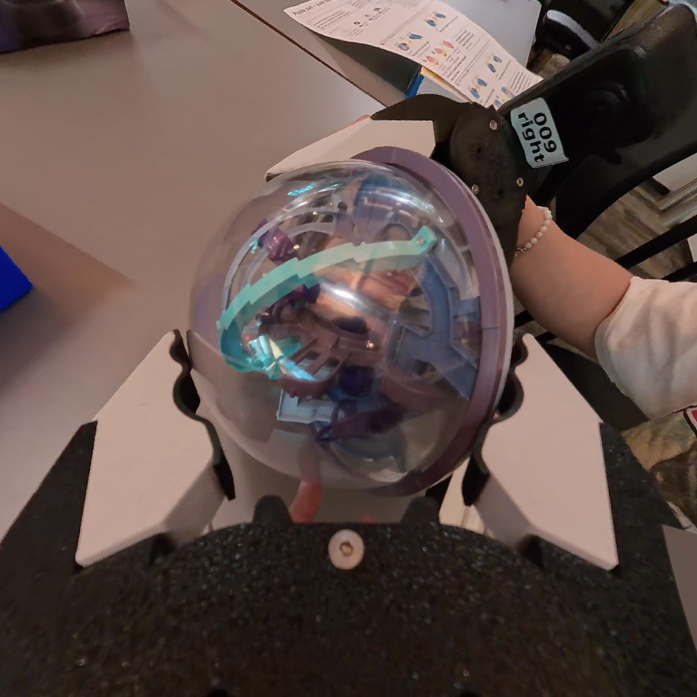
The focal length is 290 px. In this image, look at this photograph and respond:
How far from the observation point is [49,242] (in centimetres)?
20.7

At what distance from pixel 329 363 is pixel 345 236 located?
0.149ft

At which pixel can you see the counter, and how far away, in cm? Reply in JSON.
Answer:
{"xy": [132, 143], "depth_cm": 26.0}

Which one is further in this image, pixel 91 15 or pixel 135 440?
pixel 91 15

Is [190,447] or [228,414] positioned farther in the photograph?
[228,414]

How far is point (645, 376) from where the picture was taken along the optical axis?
285 millimetres

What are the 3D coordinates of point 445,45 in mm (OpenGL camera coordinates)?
(156, 484, -468)

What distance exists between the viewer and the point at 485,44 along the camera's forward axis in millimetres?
529

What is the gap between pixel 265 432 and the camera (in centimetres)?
10.9

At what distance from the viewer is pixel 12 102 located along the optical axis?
0.236 m

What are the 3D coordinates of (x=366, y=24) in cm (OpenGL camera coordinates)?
(2.9, 51.9, -46.8)

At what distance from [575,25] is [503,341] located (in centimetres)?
129.3

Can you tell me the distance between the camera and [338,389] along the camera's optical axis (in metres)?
0.100

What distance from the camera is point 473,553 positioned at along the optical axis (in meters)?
0.050

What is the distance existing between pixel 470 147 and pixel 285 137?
0.240m

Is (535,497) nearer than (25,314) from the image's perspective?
Yes

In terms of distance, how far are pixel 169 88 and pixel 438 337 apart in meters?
0.394

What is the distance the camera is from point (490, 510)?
66mm
